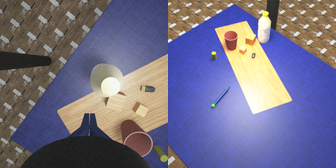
**Please compare the bottle located at (108, 82) and the block located at (116, 101) and say which is nearer to the camera. Answer in a sentence.**
Looking at the bottle located at (108, 82) and the block located at (116, 101), the camera sits closer to the bottle.

**Please compare the cup located at (136, 139) and the surface at (34, 34) and say which is nearer to the camera. Answer in a sentence.**
Looking at the cup located at (136, 139) and the surface at (34, 34), the camera sits closer to the cup located at (136, 139).

**Please compare the surface at (49, 13) and the plug located at (147, 89) and say which is nearer to the camera. Answer in a sentence.**
Looking at the surface at (49, 13) and the plug located at (147, 89), the camera sits closer to the plug located at (147, 89).

**Please compare the cylinder located at (160, 153) and the surface at (24, 95) and say which is nearer to the camera. Answer in a sentence.**
Looking at the cylinder located at (160, 153) and the surface at (24, 95), the camera sits closer to the cylinder located at (160, 153).

**Please compare the surface at (156, 71) and the surface at (55, 5) and say which is nearer to the camera. Answer in a sentence.**
Looking at the surface at (156, 71) and the surface at (55, 5), the camera sits closer to the surface at (156, 71).

